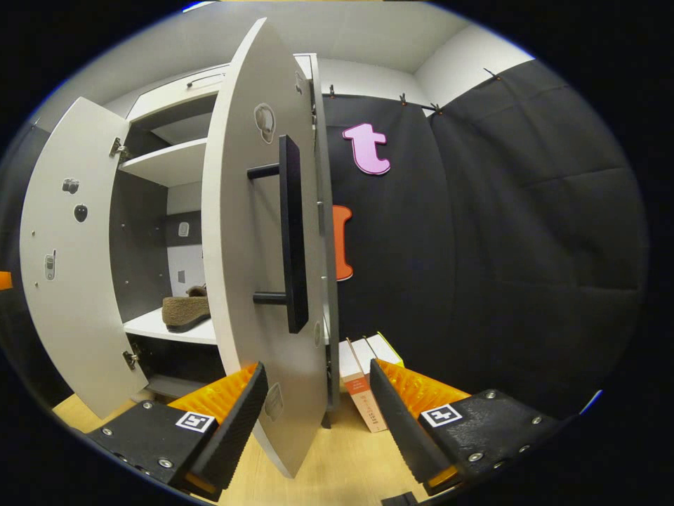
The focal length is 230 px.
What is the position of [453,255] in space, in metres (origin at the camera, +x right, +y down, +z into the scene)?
(0.520, 0.009, 0.900)

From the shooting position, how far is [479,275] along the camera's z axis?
2.651 feet

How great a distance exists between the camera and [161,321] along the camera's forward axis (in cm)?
39.9

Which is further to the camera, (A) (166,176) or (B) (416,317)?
(B) (416,317)

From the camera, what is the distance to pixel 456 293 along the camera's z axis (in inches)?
35.48

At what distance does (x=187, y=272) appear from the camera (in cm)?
60.8

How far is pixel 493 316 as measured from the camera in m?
0.723

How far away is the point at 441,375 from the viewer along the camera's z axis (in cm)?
88.5

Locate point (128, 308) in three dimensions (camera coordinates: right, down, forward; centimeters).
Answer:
(-51.5, 15.8, 36.2)

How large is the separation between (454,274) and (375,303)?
1.305 ft

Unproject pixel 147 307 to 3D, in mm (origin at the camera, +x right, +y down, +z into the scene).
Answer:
(-527, 173, 447)

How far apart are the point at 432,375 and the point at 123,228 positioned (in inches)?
53.96

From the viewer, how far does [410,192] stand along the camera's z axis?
34.32 inches

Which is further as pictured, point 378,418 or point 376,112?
point 376,112

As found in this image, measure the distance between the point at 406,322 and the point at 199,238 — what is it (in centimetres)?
85.2

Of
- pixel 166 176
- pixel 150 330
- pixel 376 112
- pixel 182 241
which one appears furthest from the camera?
pixel 376 112

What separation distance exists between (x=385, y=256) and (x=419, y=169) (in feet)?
1.540

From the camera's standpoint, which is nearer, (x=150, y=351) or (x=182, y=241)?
(x=150, y=351)

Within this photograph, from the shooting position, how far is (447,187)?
2.983 ft

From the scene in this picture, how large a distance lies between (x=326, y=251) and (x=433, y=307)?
0.732m

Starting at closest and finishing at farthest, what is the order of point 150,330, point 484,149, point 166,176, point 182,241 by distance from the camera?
point 150,330 < point 166,176 < point 182,241 < point 484,149

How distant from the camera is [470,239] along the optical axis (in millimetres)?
851

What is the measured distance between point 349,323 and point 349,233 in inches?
15.25
